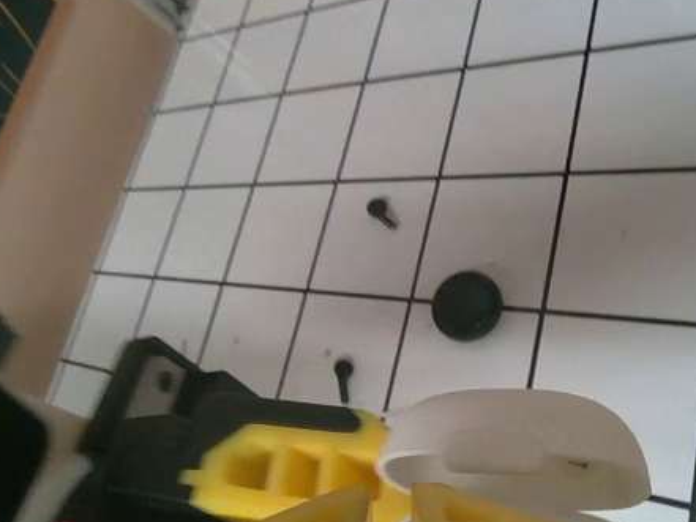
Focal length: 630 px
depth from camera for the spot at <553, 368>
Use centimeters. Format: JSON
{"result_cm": 38.1}
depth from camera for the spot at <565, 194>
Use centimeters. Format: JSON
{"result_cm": 42.0}
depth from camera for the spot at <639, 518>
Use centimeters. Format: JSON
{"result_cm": 32.4}
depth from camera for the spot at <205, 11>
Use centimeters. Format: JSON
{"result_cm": 77.3}
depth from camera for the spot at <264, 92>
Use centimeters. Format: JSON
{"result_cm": 64.8}
